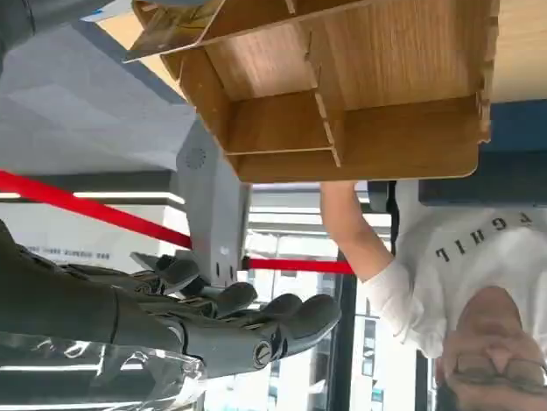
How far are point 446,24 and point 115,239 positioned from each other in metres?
3.53

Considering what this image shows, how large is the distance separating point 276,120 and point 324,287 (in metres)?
3.63

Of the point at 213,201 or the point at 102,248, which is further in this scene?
the point at 102,248

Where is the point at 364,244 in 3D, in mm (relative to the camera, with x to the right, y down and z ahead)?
(196, 84, 845)

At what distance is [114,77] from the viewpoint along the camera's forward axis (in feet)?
6.33

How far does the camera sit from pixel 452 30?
0.830ft

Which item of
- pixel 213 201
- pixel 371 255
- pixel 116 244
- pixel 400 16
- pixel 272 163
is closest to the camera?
pixel 400 16

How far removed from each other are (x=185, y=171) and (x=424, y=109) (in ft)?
4.11

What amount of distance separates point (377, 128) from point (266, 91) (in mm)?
98

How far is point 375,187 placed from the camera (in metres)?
1.07

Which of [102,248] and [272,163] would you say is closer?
[272,163]

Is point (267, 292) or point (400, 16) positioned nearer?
point (400, 16)

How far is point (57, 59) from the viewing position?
1.79 m

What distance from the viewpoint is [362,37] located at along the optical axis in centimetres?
26.9

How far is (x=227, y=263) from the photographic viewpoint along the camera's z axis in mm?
1436

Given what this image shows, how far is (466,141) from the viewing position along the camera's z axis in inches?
11.15

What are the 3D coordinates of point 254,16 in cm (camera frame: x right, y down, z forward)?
(-1.2, -11.7, 23.3)

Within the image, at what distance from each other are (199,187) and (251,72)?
3.728ft

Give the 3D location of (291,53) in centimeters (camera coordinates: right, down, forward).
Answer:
(1.3, -11.8, 29.4)

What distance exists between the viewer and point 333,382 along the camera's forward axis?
324.9cm

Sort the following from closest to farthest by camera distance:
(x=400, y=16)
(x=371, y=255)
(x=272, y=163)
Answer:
(x=400, y=16) < (x=272, y=163) < (x=371, y=255)

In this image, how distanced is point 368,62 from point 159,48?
0.16 m

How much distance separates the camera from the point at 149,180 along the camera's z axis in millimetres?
3454
